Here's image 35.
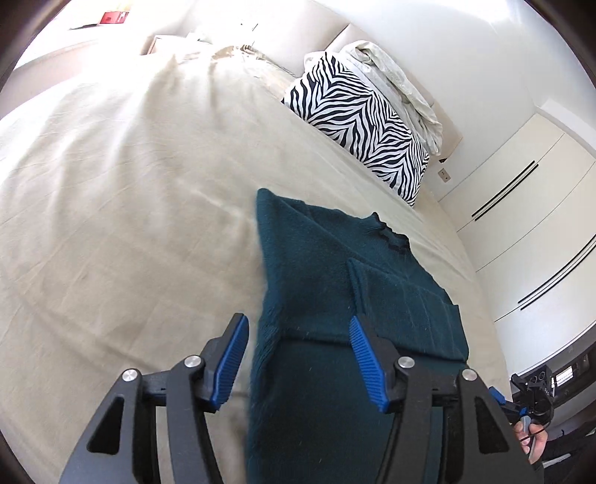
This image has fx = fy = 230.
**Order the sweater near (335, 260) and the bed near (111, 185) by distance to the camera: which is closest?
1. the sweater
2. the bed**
2.

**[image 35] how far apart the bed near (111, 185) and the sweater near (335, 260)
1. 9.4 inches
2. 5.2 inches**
1.

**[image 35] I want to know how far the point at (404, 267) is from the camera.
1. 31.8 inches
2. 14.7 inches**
2.

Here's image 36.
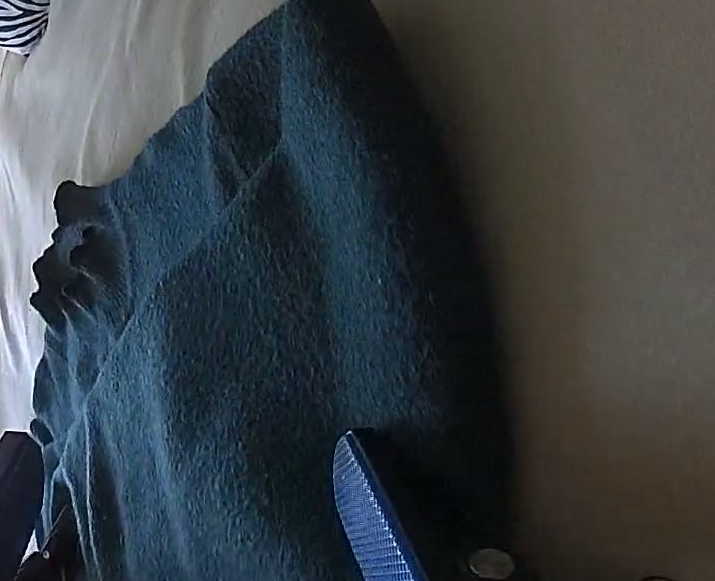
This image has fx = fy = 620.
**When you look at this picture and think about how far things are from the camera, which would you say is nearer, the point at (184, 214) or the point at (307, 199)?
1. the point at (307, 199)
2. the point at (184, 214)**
1.

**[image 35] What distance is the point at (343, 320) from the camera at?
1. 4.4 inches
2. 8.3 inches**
2.

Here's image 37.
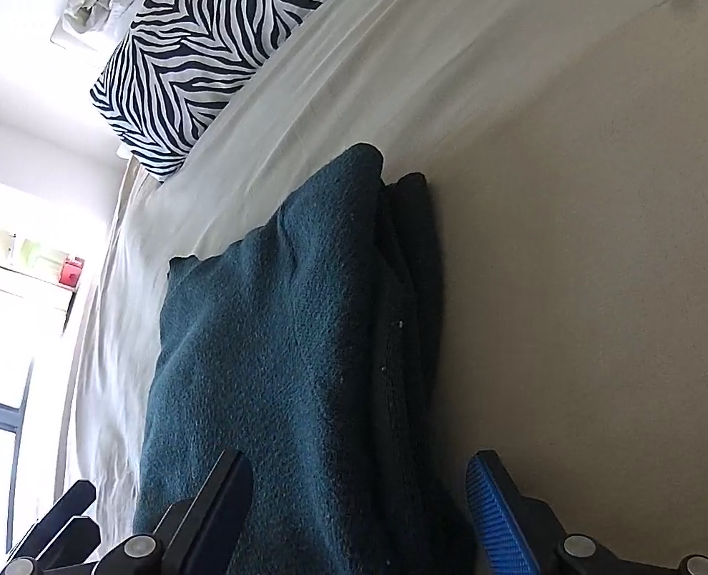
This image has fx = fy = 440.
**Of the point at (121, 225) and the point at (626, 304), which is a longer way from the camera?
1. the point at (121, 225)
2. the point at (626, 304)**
1.

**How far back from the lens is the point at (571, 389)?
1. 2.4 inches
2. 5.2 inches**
2.

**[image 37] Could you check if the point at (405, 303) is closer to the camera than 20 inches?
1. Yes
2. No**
1.

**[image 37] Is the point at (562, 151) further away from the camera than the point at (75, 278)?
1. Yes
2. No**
2.

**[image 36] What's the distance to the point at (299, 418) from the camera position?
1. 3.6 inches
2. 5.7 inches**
2.

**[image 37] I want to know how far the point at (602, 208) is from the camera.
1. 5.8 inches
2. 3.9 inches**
1.

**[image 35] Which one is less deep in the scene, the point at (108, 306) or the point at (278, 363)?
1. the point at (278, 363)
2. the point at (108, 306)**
2.

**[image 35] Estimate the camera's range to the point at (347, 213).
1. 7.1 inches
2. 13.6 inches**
2.

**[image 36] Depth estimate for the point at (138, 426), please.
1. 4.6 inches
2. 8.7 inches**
2.

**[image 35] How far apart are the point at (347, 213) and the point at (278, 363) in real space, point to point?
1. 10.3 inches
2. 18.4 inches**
1.

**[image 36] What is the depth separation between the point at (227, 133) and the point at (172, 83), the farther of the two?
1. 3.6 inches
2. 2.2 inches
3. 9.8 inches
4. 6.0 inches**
2.

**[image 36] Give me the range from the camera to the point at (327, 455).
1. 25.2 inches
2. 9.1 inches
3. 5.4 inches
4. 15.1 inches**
3.

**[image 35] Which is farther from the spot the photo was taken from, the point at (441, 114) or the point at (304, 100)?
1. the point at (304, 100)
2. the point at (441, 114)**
2.

